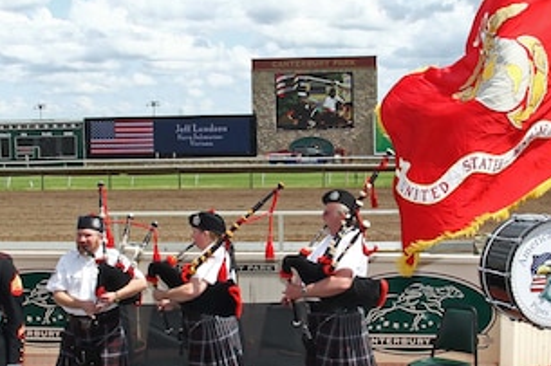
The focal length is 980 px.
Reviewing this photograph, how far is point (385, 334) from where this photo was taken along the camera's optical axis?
33.5 ft

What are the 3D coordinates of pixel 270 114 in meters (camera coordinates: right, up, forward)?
(-0.38, 4.47, 64.72)

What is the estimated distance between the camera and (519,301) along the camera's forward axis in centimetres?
740

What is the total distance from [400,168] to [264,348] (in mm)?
3505

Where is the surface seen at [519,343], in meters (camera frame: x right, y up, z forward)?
(2.53, -1.68, 10.24)

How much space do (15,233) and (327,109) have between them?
43238mm

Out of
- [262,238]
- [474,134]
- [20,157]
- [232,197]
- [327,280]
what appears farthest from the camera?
[20,157]

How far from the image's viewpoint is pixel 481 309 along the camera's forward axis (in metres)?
10.1

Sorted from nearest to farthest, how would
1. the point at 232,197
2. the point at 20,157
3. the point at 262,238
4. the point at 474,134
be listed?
the point at 474,134
the point at 262,238
the point at 232,197
the point at 20,157

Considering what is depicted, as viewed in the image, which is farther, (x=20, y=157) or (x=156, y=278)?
(x=20, y=157)

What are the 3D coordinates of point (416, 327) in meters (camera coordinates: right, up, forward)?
(1.46, -1.50, 10.14)

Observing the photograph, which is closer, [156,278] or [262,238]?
[156,278]

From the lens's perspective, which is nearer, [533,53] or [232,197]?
[533,53]

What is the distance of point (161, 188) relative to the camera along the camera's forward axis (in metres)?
36.6

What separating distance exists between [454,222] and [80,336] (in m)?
3.63

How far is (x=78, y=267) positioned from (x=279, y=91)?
57282mm

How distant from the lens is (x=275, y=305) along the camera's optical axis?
905cm

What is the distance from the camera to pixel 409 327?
10.2m

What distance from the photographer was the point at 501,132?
5.91 meters

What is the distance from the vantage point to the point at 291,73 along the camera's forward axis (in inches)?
2563

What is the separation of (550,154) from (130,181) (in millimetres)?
36498

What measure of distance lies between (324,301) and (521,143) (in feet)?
8.47

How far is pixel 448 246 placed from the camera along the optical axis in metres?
11.6
